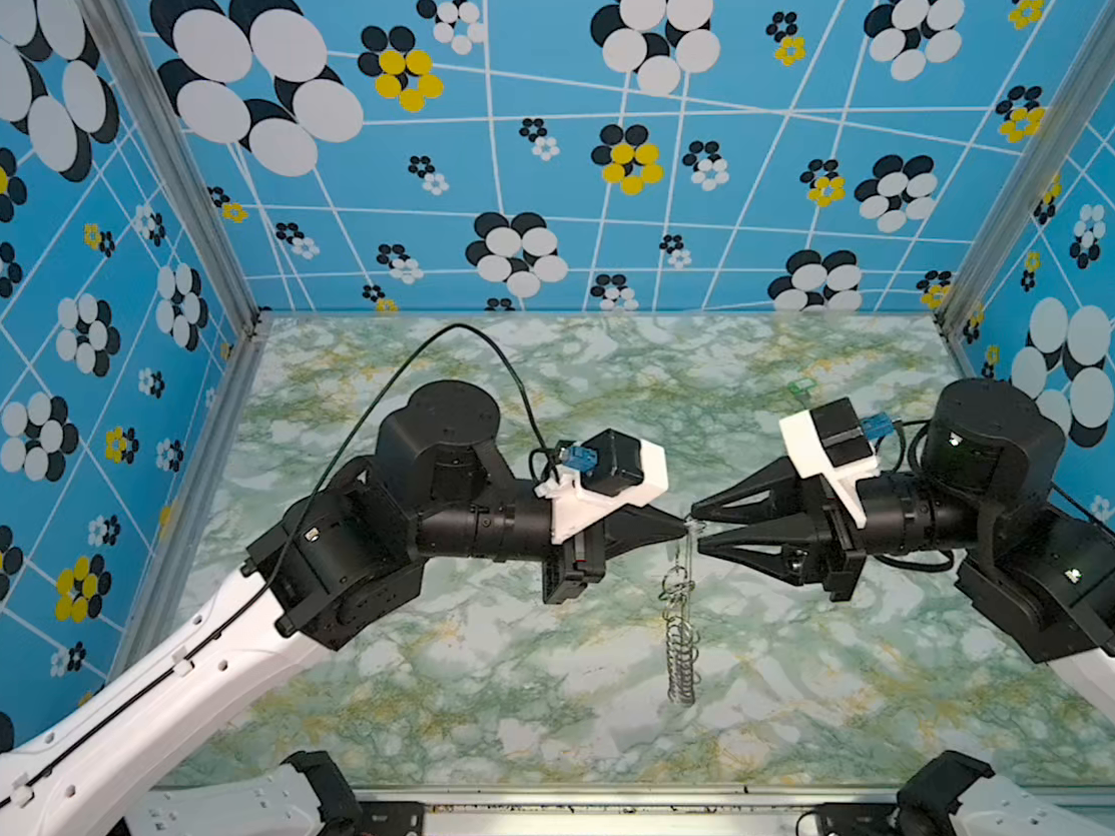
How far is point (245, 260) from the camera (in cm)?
117.3
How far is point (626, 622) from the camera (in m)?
0.901
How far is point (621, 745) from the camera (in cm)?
81.2
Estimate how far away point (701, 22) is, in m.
0.902
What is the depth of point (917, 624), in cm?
89.6
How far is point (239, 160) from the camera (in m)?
1.038
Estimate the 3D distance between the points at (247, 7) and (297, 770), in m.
0.839
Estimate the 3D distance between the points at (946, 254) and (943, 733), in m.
0.711
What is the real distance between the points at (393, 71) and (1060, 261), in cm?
93.0
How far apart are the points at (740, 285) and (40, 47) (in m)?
0.980
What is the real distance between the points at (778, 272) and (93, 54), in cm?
98.7
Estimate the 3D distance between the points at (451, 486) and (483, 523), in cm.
5.2
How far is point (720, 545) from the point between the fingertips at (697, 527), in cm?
2.3
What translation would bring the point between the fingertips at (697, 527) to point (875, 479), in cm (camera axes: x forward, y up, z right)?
-1.9, 3.7, 12.0
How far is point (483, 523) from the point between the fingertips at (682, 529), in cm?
15.2
